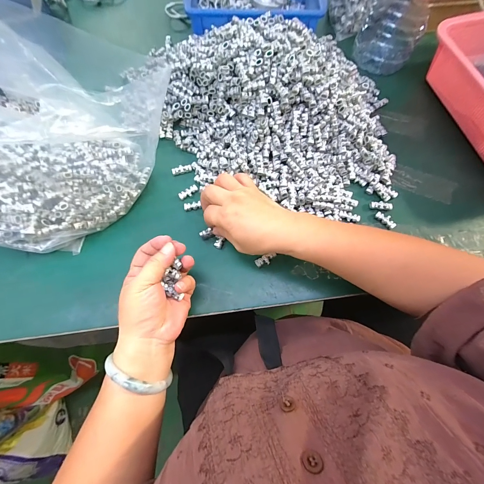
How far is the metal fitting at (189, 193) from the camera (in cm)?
37.3
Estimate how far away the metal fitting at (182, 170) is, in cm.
38.9
